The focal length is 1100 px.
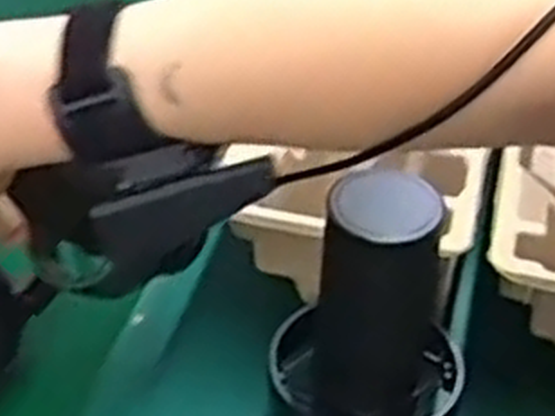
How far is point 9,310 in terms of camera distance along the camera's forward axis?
1.936 ft

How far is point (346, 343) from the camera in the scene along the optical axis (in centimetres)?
56.9

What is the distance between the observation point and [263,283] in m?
0.637

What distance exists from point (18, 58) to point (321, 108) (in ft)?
0.356

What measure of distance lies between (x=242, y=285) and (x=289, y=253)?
5.0cm

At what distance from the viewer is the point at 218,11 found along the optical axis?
0.386 m

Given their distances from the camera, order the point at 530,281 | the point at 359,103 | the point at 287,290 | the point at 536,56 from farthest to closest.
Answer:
1. the point at 287,290
2. the point at 530,281
3. the point at 359,103
4. the point at 536,56

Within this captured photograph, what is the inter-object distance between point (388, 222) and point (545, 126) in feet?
0.475

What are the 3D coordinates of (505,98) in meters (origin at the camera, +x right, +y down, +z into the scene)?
(0.073, -0.035, 0.355)

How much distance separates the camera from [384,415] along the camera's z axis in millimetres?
541

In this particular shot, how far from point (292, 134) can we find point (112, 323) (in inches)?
11.96

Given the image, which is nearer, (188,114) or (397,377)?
(188,114)

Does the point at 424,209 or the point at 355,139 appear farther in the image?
the point at 424,209

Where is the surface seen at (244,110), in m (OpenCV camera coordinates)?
(-0.012, -0.034, 0.388)

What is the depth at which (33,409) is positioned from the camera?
63.5 cm

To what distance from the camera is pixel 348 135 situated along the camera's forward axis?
0.388 m

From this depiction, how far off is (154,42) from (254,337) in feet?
0.967

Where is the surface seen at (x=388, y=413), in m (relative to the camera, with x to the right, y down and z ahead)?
(0.055, 0.101, 0.542)

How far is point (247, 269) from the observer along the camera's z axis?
0.638 m

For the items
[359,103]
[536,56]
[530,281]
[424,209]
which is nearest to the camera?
[536,56]

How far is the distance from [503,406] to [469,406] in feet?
0.065

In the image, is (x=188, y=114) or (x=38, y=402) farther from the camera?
(x=38, y=402)

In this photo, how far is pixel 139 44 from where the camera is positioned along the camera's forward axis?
38.7cm
